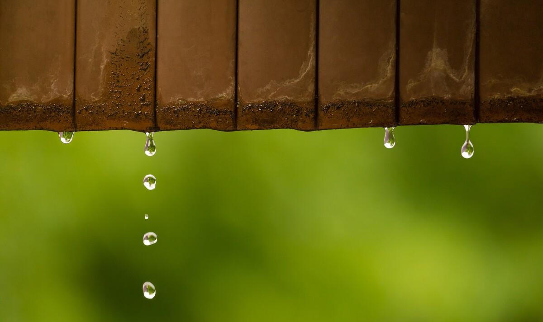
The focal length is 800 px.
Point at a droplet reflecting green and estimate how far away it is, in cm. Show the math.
Position in the image: (467, 144)
Opposite edges: (467, 125), (467, 158)
Span in pixels = 158 - 125 = 33 px
Actual span ≈ 1.2 cm
Distance = focal length × actual span / span in pixels = 800 × 1.2 / 33 = 29.1 cm
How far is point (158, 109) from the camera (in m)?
0.274
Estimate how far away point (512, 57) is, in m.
0.259
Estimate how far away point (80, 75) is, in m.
0.278
